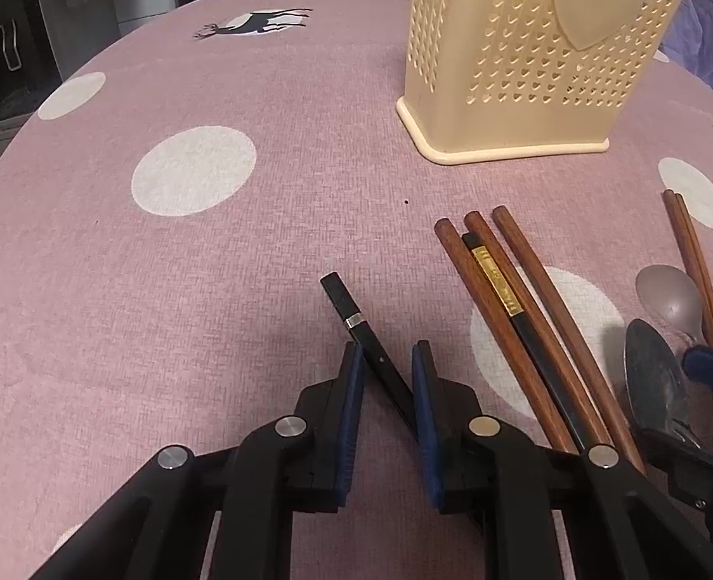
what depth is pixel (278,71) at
The camera is 0.231 meters from pixel (278,71).

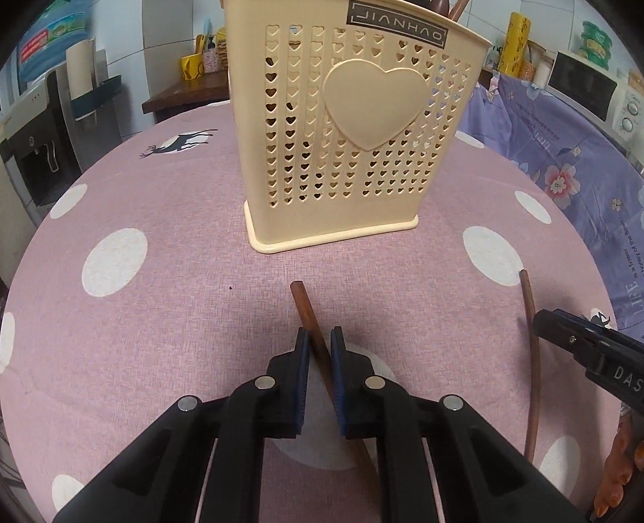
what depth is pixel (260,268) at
The camera is 0.155 meters from pixel (260,268).

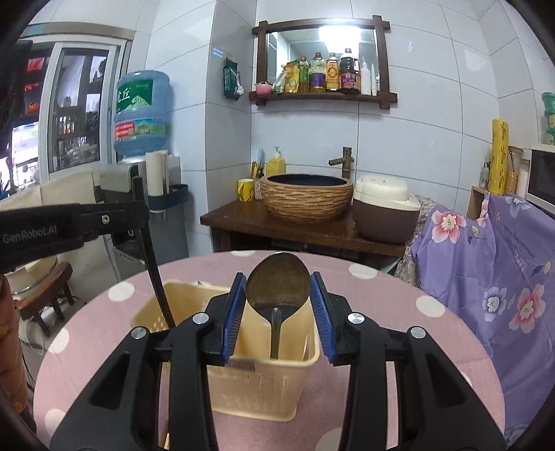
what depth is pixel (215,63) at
The camera is 0.717 meters from pixel (215,63).

